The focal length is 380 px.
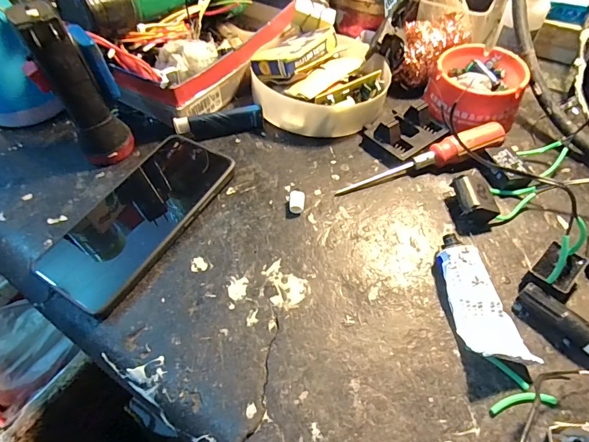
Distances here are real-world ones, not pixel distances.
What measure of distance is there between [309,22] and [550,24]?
25.2cm

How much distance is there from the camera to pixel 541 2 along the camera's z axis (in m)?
0.366

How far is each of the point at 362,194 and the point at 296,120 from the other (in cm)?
9.3

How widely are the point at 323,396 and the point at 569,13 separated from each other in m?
0.436

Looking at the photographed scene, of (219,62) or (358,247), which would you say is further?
(219,62)

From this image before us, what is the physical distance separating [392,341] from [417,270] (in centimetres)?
5.7

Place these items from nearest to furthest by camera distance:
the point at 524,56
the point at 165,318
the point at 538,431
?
the point at 538,431 < the point at 165,318 < the point at 524,56

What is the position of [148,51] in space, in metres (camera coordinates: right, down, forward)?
(-0.142, -0.165, 0.370)

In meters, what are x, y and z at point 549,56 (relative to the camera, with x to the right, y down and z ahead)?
(0.278, -0.179, 0.414)

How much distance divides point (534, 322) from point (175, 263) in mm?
253

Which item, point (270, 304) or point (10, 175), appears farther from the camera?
point (10, 175)

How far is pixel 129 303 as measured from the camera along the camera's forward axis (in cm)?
26.9

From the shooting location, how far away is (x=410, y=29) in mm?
372

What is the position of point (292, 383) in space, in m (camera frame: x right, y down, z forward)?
(-0.001, 0.099, 0.231)

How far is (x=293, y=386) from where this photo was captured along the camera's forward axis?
0.756ft

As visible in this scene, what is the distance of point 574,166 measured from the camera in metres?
0.333

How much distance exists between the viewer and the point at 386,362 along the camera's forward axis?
238 mm

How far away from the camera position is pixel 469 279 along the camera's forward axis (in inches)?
9.97

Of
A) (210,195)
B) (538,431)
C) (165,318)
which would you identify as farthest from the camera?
(210,195)

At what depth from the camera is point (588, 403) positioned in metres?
0.223

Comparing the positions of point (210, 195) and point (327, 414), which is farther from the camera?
point (210, 195)

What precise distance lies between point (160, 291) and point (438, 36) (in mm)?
341

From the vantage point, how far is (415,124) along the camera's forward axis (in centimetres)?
35.2
